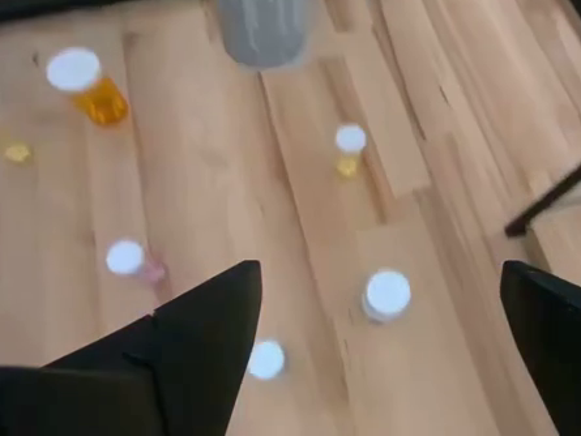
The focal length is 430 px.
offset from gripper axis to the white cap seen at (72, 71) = 9.8 inches left, 1.4 inches up
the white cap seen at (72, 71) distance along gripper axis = 11.4 inches
